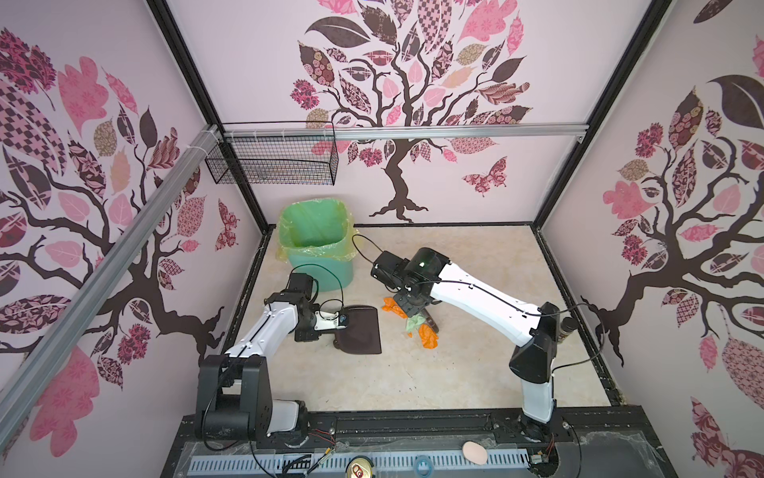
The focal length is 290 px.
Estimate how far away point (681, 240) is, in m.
0.671
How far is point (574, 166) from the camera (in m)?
1.023
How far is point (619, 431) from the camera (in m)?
0.754
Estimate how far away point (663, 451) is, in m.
0.732
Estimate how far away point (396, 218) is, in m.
1.252
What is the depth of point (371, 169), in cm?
107.9
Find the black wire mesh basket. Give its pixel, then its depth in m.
(284, 154), 0.964 m
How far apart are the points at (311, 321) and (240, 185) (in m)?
0.625
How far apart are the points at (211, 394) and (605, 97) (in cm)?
120.0
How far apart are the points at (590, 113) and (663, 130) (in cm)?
25.2
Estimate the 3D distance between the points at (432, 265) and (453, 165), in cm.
66.4
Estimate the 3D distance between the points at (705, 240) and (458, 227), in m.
0.721
